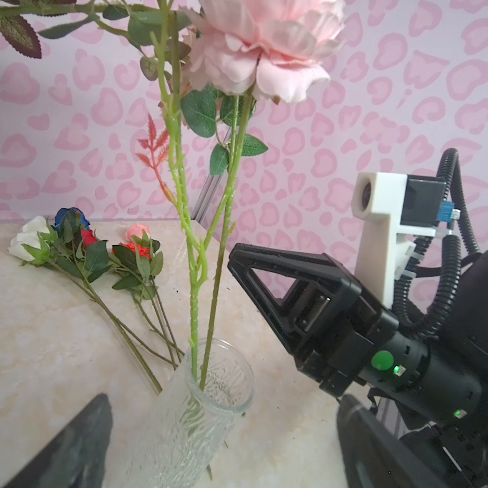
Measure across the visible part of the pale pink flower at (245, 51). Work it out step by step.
Real size: about 6.7 cm
Edges: (191, 51), (333, 51)
Apparent size = 333 - 191 = 142 px
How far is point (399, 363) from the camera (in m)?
0.199
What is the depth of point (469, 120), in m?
0.582
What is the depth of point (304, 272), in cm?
20.1
